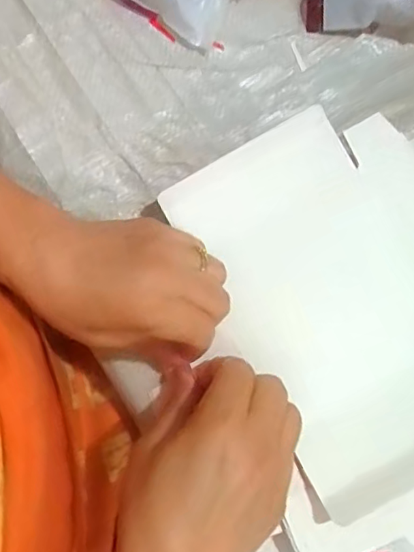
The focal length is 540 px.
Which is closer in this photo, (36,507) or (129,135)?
(36,507)

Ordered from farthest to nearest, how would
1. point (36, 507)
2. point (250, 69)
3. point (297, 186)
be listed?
point (250, 69) → point (297, 186) → point (36, 507)

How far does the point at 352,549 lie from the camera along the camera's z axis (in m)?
0.376

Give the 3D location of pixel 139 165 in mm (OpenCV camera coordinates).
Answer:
(-50, -82, 392)

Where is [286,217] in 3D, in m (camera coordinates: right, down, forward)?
(0.054, -0.041, 0.377)

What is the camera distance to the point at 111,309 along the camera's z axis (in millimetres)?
308

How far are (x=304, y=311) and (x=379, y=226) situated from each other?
77 mm

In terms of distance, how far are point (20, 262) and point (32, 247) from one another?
11 millimetres

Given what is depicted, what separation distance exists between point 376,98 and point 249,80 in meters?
0.099

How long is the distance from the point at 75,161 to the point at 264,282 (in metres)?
0.161

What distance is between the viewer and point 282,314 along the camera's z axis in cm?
38.9

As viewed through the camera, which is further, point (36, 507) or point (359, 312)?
point (359, 312)

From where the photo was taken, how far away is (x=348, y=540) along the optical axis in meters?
0.375

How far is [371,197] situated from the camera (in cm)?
37.4

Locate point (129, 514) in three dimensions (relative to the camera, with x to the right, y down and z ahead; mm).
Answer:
(-41, 120, 298)

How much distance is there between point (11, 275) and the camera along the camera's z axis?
31.3cm

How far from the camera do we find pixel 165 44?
1.327ft

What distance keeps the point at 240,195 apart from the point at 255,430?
0.149 metres

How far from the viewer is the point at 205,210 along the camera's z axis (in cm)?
37.3

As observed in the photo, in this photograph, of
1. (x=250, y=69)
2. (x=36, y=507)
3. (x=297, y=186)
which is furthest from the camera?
(x=250, y=69)

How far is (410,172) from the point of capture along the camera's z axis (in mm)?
370

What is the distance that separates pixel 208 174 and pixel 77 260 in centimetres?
10.8

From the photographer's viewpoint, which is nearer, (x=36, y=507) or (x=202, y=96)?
(x=36, y=507)
